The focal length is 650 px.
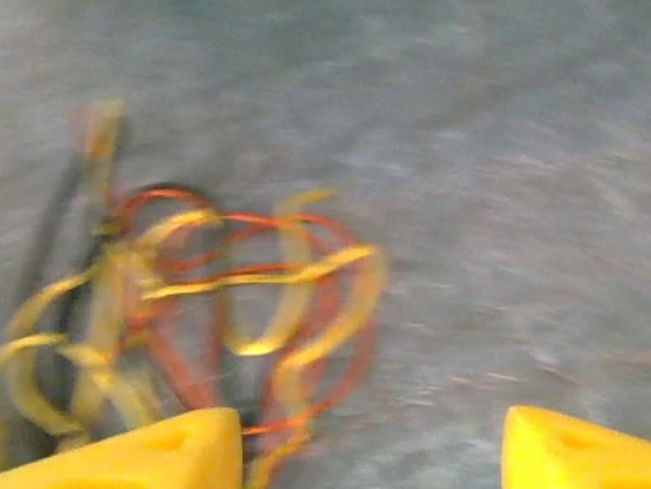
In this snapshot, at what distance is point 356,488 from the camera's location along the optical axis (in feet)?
0.649

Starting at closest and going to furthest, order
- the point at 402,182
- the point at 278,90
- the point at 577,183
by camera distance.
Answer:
the point at 577,183
the point at 402,182
the point at 278,90

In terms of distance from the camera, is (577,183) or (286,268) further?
(286,268)

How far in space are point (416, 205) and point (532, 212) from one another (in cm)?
3.6

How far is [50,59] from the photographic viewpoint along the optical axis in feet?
0.945

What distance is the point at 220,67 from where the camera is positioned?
0.799 feet

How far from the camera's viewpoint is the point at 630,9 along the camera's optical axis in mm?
177

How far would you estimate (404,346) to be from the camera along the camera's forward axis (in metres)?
0.196

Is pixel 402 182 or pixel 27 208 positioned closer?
pixel 402 182

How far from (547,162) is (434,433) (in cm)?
8.4

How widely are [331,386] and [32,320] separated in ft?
0.444

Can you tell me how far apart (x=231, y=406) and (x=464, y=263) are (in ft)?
0.299

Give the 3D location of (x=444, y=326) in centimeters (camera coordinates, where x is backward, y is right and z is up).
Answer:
(-19.1, 3.5, -2.4)

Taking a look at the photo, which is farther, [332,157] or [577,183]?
[332,157]

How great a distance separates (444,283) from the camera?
193mm

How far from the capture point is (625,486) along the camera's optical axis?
0.070 m

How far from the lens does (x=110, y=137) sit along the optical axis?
265 mm

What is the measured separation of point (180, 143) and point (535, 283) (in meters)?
0.141

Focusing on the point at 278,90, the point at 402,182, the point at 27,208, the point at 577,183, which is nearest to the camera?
the point at 577,183

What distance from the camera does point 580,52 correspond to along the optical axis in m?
0.182

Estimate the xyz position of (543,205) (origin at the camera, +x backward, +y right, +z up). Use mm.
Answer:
(-182, 63, 11)

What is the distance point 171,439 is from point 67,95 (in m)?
0.235

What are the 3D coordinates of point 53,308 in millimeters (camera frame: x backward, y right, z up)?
(-265, -106, -25)
